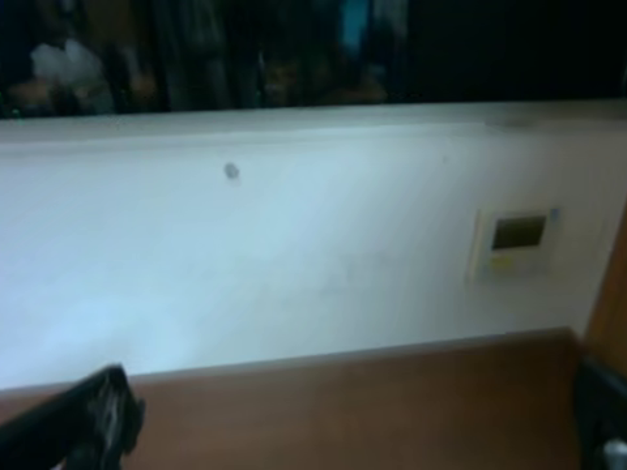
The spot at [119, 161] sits 510 millimeters from the camera.
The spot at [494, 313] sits 696 millimeters from the camera.
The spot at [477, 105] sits 555 millimeters from the camera.
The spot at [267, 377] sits 664 millimeters from the camera.
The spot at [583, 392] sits 85 millimeters from the camera.
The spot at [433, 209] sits 579 millimeters from the camera.
